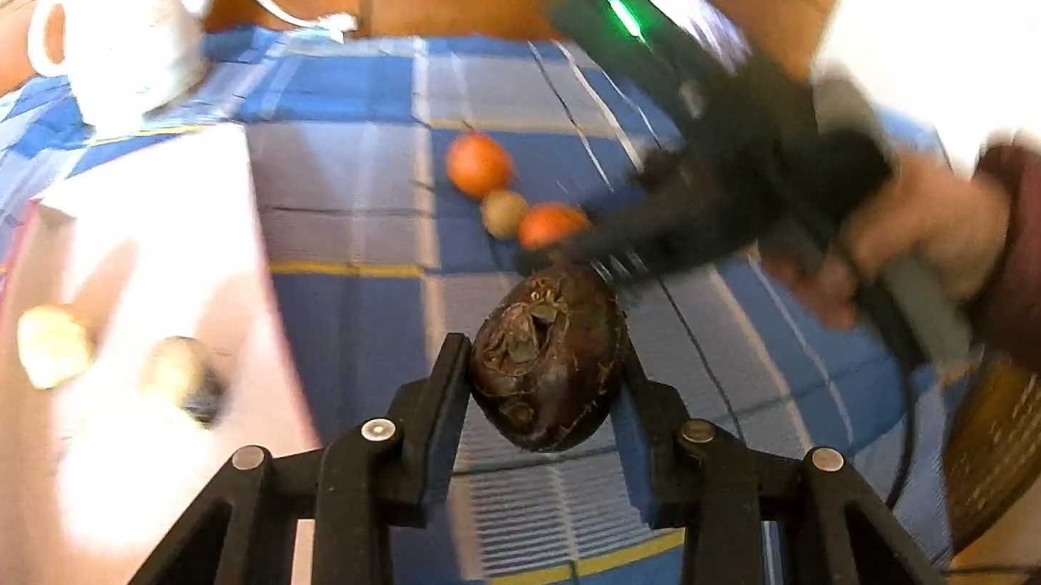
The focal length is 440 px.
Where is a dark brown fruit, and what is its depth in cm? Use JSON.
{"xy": [548, 352], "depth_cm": 9.6}
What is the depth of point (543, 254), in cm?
20.4
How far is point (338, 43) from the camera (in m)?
0.433
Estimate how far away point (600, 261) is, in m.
0.149
